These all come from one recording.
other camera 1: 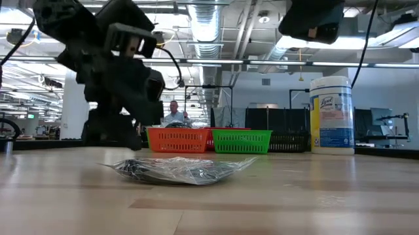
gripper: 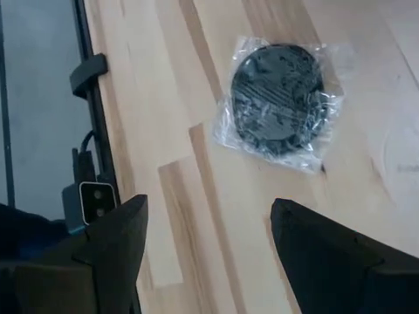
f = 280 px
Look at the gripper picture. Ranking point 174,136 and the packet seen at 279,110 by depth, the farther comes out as point 174,136.
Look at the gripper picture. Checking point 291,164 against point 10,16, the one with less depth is point 291,164.
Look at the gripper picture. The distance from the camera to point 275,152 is 23.9 centimeters.
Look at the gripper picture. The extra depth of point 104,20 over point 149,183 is 6.1 centimeters.
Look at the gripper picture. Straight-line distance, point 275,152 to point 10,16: 243.8 centimeters.
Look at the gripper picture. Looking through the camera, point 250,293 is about 23.1 centimeters away.
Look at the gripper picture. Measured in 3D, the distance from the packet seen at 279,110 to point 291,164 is 4.6 centimeters.
